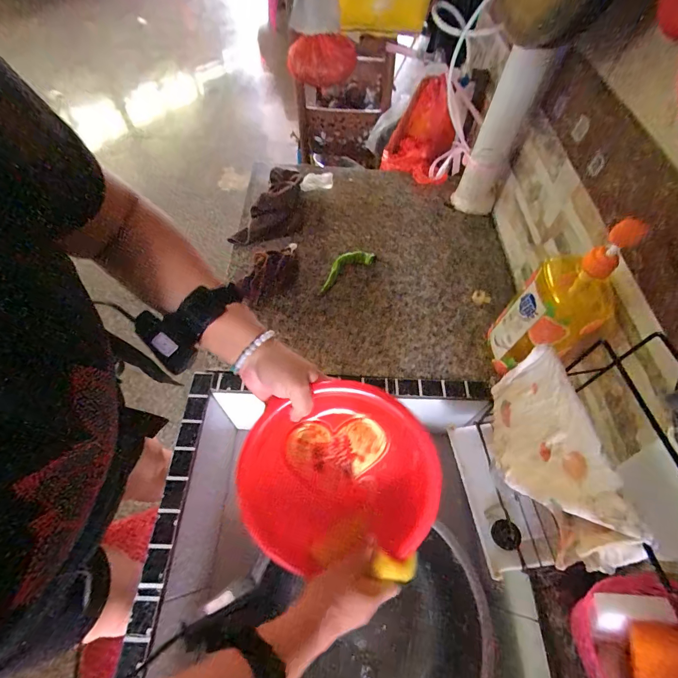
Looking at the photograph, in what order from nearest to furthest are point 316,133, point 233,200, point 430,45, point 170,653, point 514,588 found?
point 170,653
point 514,588
point 430,45
point 316,133
point 233,200

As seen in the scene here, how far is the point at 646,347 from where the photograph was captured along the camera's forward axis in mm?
404

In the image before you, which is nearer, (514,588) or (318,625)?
(318,625)

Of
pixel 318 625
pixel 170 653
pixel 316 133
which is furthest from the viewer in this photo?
pixel 316 133

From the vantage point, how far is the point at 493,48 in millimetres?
767

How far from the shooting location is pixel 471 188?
0.826 metres

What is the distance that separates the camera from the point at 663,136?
409 millimetres

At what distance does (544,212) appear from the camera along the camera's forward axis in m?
0.614

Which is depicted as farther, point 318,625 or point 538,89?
point 538,89

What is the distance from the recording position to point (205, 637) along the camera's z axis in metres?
0.301

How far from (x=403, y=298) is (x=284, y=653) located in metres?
0.556

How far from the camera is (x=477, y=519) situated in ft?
1.583

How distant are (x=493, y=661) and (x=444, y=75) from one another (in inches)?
43.26

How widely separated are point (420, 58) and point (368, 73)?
1.478ft

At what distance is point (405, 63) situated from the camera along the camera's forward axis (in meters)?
0.923

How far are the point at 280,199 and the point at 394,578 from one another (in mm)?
752

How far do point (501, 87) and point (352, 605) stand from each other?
0.794 metres

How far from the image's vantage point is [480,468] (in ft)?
1.648

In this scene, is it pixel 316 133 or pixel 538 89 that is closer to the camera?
pixel 538 89

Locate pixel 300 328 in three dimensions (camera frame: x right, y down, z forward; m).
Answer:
(-0.072, -0.020, 0.650)

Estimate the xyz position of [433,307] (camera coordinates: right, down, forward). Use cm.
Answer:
(18.6, -6.2, 68.1)

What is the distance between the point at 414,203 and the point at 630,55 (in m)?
0.432

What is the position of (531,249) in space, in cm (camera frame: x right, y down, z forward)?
(37.3, -17.4, 67.3)
